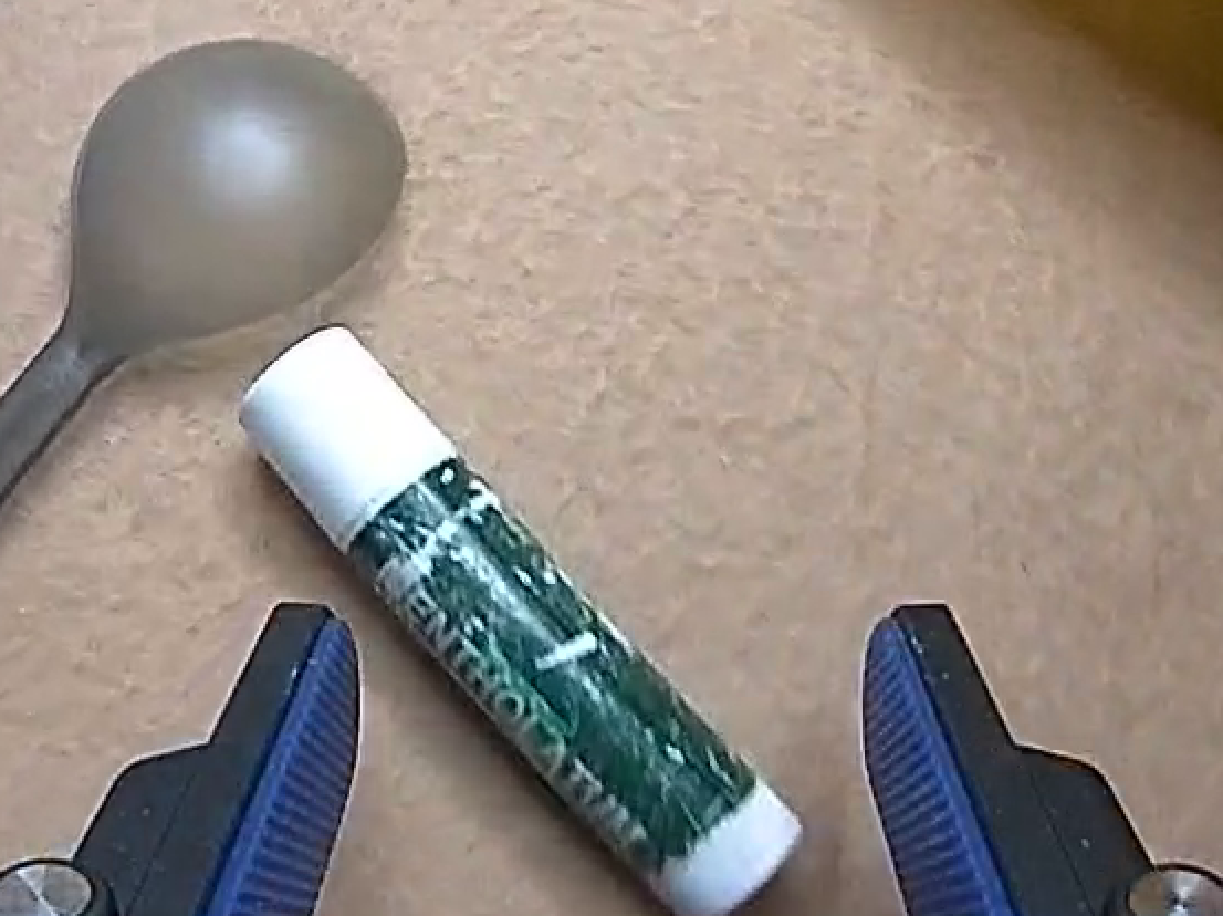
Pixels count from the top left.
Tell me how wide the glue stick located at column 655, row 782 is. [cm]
Around 1.5cm

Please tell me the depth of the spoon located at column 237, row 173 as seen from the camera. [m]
Around 0.148m

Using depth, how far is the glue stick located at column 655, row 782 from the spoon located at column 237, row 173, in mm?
Around 79mm

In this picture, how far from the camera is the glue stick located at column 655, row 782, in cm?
Around 12.4cm

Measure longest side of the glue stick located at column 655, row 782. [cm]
Around 7.0cm

